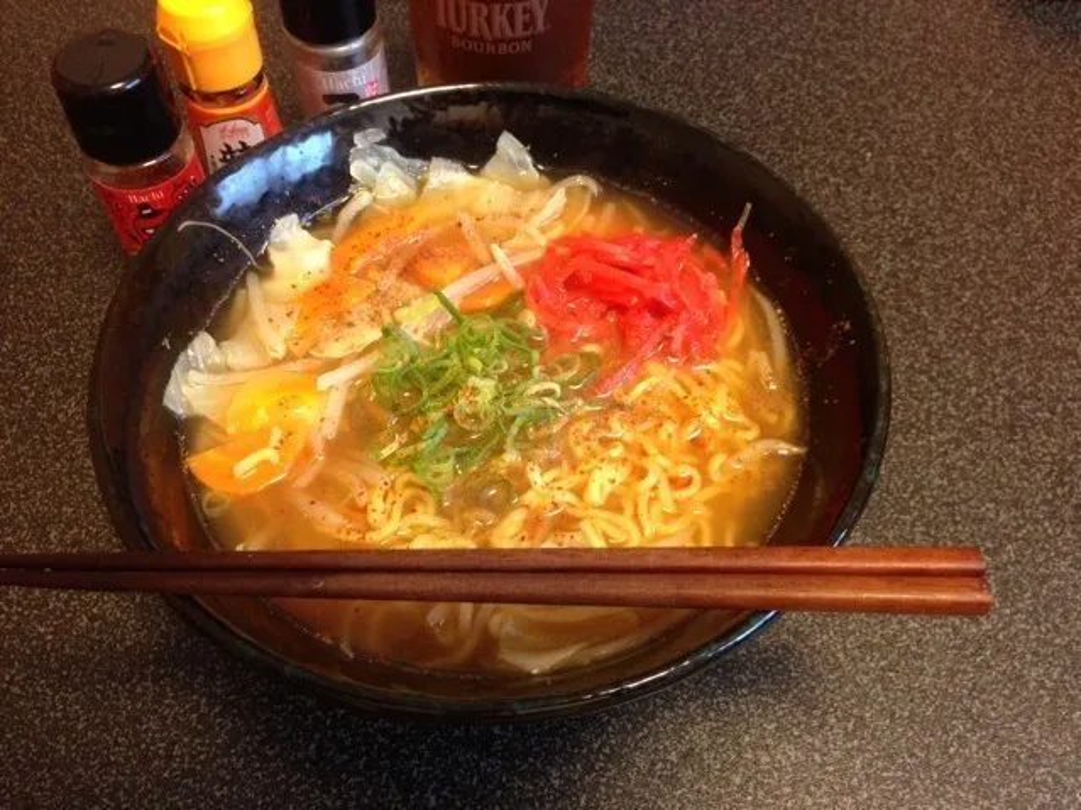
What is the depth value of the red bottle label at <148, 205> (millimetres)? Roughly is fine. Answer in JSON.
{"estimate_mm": 457}
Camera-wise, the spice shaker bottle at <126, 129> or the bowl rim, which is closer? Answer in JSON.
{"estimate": "bowl rim"}
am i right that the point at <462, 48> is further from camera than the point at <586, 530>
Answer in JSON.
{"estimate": true}
